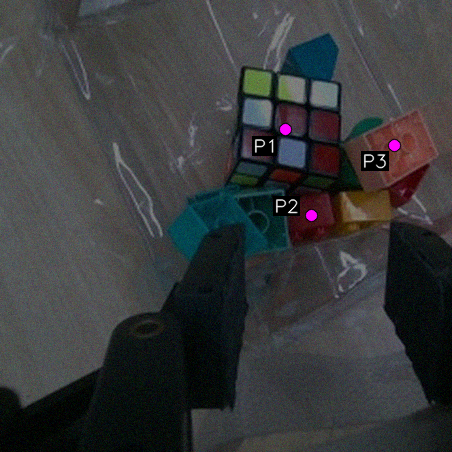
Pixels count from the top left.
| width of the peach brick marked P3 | 1.3 inches |
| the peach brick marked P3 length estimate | 2.0 inches |
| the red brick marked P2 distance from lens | 9.3 inches |
